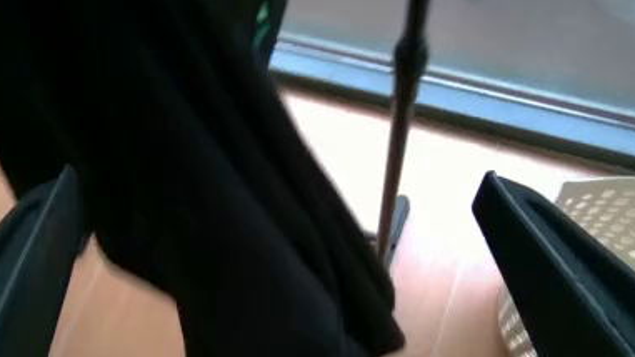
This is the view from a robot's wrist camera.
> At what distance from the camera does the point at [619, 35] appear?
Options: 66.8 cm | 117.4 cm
117.4 cm
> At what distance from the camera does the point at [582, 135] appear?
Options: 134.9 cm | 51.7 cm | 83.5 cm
134.9 cm
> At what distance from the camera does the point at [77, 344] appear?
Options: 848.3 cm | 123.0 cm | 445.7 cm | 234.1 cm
123.0 cm
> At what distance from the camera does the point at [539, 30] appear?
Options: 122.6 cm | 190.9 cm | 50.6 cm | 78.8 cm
122.6 cm
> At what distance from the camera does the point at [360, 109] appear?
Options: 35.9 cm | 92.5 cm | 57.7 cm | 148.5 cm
148.5 cm
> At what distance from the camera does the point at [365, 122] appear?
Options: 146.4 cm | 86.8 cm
146.4 cm
